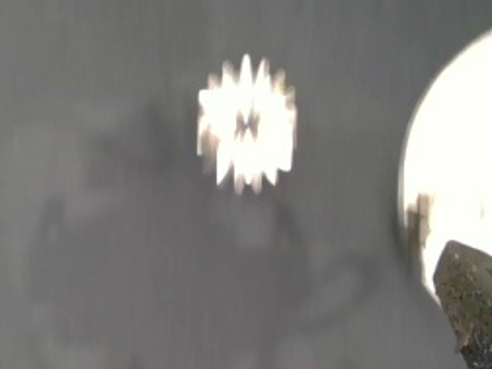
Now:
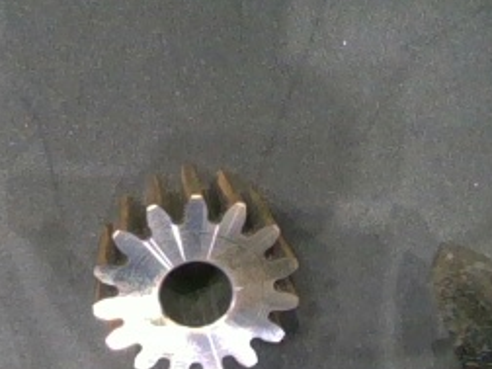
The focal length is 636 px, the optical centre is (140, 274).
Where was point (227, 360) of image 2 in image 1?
[262, 175]
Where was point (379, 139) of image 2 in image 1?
[335, 43]
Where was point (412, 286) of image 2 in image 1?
[362, 127]
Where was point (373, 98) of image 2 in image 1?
[329, 22]
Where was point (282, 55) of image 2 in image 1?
[282, 2]
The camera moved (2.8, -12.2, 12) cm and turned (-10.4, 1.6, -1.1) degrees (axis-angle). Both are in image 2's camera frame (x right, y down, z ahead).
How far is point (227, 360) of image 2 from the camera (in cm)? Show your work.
Match in image 1: (262, 175)
Lens distortion: small
Corrected for the turn = (262, 175) rotated by (10.4, -1.6, 1.1) degrees = (252, 55)
Shift in y = 55 - 360 = -305 px
Pixels from centre = 55 - 274 = -219 px
Depth = (focal length * move down - pixels from centre * move ahead) / shift = (636 * (-12.2) - (-219) * 12) / (-305) = (-7759.2 - (-2628)) / (-305) = -5131.2 / (-305) = 16.8 cm
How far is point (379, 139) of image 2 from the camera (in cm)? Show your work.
Match in image 1: (335, 43)
Lens distortion: small
Corrected for the turn = (335, 43) rotated by (10.4, -1.6, 1.1) degrees = (338, -92)
Shift in y = -92 - 139 = -231 px
Pixels from centre = -92 - 274 = -366 px
Depth = (focal length * move down - pixels from centre * move ahead) / shift = (636 * (-12.2) - (-366) * 12) / (-231) = (-7759.2 - (-4392)) / (-231) = -3367.2 / (-231) = 14.6 cm
